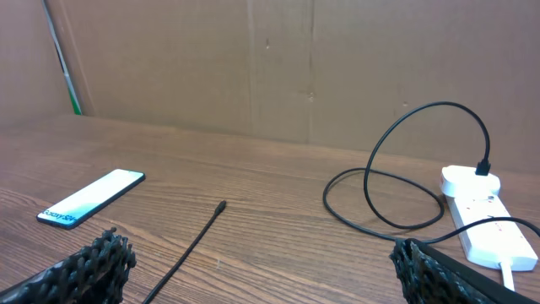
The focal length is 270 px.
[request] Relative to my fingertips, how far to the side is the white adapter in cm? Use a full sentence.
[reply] The lateral shift required before the jaws line up with the white adapter is 26.1 cm to the right.
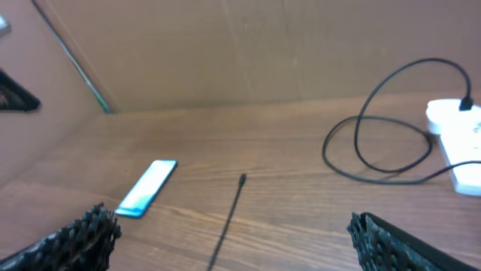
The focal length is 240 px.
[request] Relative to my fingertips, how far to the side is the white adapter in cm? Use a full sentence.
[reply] The lateral shift required before the jaws line up with the white adapter is 33.9 cm to the right.
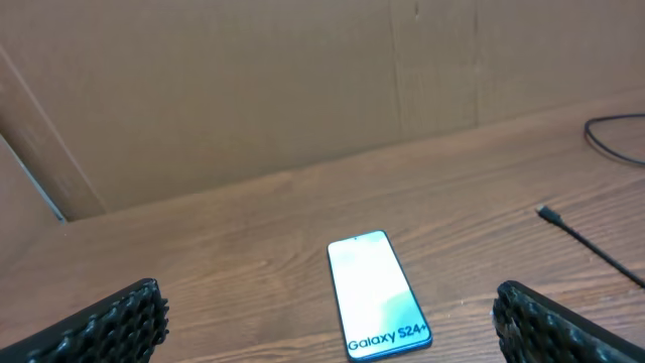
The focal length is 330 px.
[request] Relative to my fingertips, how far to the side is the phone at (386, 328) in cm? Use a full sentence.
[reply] The lateral shift required before the jaws line up with the phone is 5.8 cm to the right.
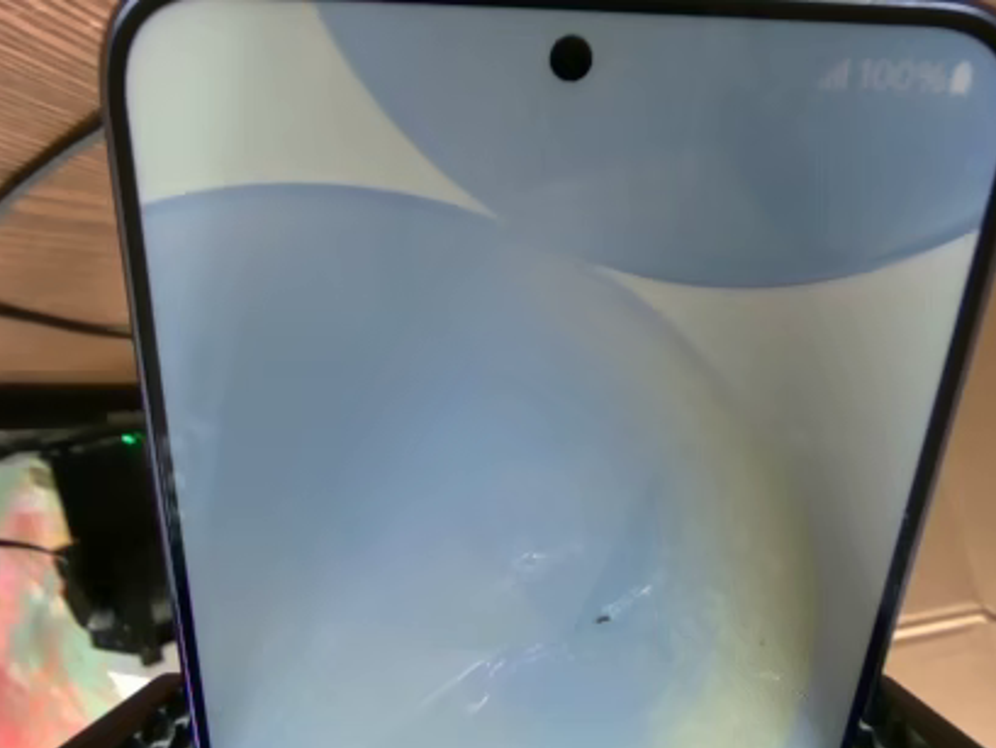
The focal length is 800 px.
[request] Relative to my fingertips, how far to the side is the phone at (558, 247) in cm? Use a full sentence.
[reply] The lateral shift required before the jaws line up with the phone is 0.6 cm to the right.
